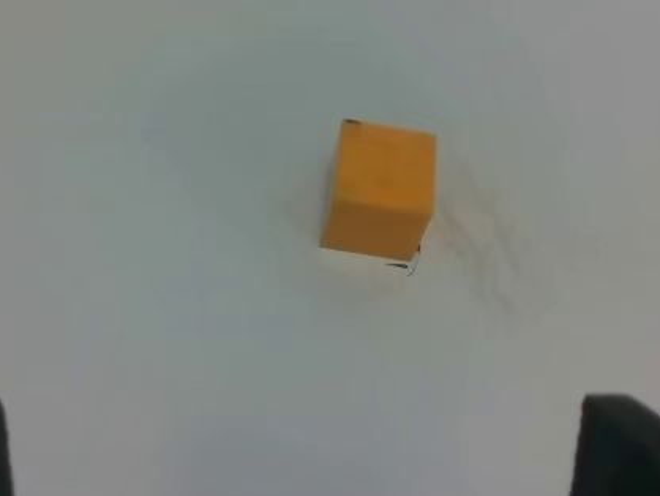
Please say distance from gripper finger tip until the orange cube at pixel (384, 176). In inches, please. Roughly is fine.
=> 10 in
